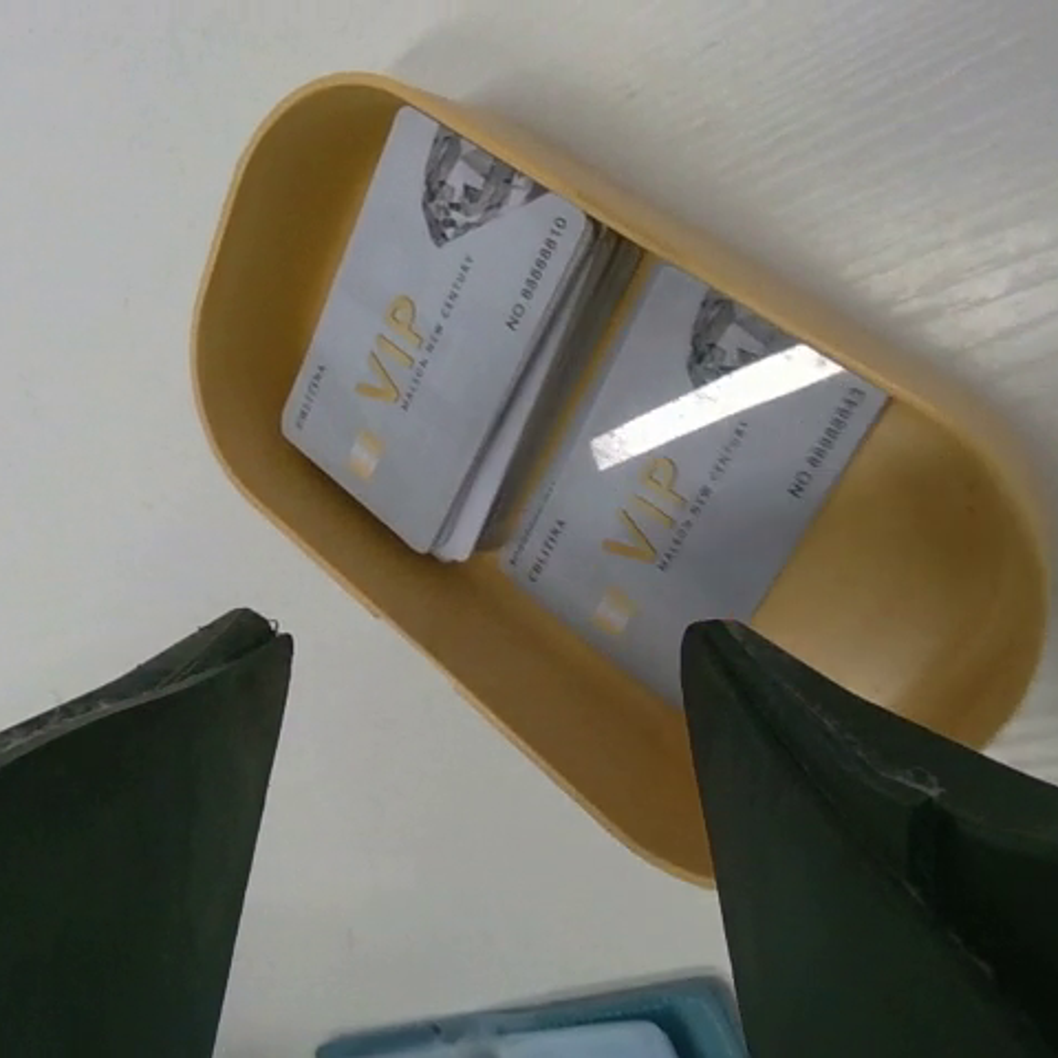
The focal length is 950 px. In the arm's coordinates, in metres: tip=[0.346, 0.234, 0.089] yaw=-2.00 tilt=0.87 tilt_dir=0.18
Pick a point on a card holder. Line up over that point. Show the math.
Card holder: pixel (904, 607)
Spot straight below the gripper: (679, 551)
Gap right in the image: about 0.048 m
Gap up in the image: about -0.006 m
Image right, in the arm's axes = (cos(yaw), sin(yaw)) = (cos(-2.00), sin(-2.00)) = (-0.416, -0.909)
Image up, in the arm's axes = (-sin(yaw), cos(yaw)) = (0.909, -0.416)
Move = gap right * image right + gap up * image up = 0.048 * (-0.416, -0.909) + (-0.006) * (0.909, -0.416) = (-0.025, -0.041) m
Goal = tip + move = (0.346, 0.234) + (-0.025, -0.041) = (0.321, 0.193) m
Length of the move = sqrt((-0.025)^2 + (-0.041)^2) = 0.048 m
Already lined up (within 0.02 m)? 0.048 >= 0.02, so no
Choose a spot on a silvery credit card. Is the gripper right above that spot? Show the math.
Silvery credit card: pixel (468, 241)
Spot straight below the gripper: (679, 551)
Gap right in the image: about -0.042 m
Gap up in the image: about 0.066 m
Image right, in the arm's axes = (cos(yaw), sin(yaw)) = (cos(-2.00), sin(-2.00)) = (-0.416, -0.909)
Image up, in the arm's axes = (-sin(yaw), cos(yaw)) = (0.909, -0.416)
Move = gap right * image right + gap up * image up = -0.042 * (-0.416, -0.909) + 0.066 * (0.909, -0.416) = (0.077, 0.011) m
Goal = tip + move = (0.346, 0.234) + (0.077, 0.011) = (0.423, 0.245) m
Length of the move = sqrt(0.077^2 + 0.011^2) = 0.078 m
Lined up (within 0.02 m)? 0.078 >= 0.02, so no
